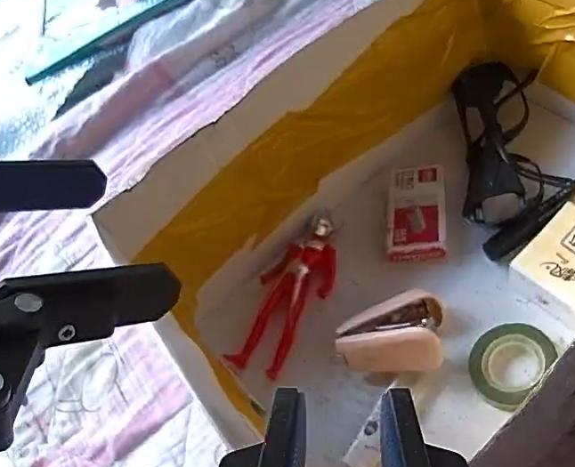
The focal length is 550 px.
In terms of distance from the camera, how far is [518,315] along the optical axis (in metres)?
0.290

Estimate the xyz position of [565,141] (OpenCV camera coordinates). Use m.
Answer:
(0.197, -0.068, 0.353)

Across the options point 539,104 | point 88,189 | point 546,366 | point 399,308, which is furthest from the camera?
point 539,104

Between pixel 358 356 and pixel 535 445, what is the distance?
4.57 inches

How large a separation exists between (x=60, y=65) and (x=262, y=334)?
0.519 m

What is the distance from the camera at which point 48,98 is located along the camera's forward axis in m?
0.654

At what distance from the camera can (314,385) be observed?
311mm

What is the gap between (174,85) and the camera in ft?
1.902

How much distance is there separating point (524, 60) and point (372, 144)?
13.1 centimetres

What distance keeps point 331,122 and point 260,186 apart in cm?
6.3

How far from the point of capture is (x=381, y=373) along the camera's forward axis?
30.0 cm

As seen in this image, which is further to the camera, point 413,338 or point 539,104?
point 539,104

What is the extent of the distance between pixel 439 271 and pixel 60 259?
1.107 ft

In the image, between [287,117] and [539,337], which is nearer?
[539,337]

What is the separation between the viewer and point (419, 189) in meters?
0.355

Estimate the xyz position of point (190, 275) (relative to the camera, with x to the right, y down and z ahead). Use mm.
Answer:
(-62, 26, 346)

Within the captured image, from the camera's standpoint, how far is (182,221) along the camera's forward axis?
0.325 m

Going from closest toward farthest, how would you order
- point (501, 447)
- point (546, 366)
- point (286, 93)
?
point (501, 447) < point (546, 366) < point (286, 93)

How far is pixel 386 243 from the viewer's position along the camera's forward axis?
354 millimetres

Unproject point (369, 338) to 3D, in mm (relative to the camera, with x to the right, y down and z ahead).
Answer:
(43, 55, 281)

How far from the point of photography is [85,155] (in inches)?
22.29

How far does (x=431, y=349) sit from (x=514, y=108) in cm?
19.5

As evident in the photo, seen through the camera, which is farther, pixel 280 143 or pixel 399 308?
pixel 280 143
